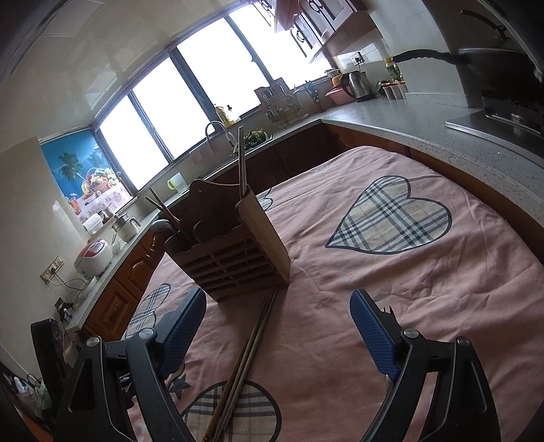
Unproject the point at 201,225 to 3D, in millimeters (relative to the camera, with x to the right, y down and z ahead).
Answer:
(-102, -10, 270)

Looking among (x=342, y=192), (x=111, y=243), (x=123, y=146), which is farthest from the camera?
(x=123, y=146)

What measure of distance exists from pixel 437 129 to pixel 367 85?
104.5cm

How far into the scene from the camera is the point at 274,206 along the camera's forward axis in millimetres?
532

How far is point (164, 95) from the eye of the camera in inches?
63.55

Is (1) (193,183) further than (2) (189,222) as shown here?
No

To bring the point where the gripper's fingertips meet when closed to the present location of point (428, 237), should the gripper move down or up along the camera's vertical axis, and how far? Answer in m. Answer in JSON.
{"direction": "up", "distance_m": 0.031}

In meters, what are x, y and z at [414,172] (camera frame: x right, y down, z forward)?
(0.265, -0.117, 0.327)

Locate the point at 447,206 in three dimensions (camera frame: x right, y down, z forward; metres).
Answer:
(0.250, -0.040, 0.229)

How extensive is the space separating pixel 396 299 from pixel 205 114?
2.19 metres

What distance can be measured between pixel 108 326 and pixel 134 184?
76.05 inches

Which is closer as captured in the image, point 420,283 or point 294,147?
point 420,283

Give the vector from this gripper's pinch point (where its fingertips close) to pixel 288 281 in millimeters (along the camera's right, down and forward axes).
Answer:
(17, 33, 172)

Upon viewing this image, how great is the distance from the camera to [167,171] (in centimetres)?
187.4

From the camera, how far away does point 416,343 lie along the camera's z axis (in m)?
0.06

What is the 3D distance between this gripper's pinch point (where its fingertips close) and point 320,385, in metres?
0.12

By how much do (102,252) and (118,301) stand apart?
1.272 feet

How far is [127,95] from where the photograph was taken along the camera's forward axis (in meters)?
1.51

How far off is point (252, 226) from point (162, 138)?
7.449 feet

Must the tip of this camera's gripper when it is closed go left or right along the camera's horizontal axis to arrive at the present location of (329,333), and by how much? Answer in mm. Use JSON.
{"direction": "right", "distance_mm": 56}

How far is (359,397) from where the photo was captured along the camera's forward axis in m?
0.13

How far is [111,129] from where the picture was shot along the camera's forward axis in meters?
1.69

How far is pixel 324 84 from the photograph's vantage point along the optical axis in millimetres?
1427

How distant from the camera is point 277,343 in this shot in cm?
22.3

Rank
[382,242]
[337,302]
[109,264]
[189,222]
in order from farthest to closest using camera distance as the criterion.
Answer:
[109,264]
[189,222]
[382,242]
[337,302]

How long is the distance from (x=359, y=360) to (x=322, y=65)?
2.20 m

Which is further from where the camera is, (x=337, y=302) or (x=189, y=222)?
(x=189, y=222)
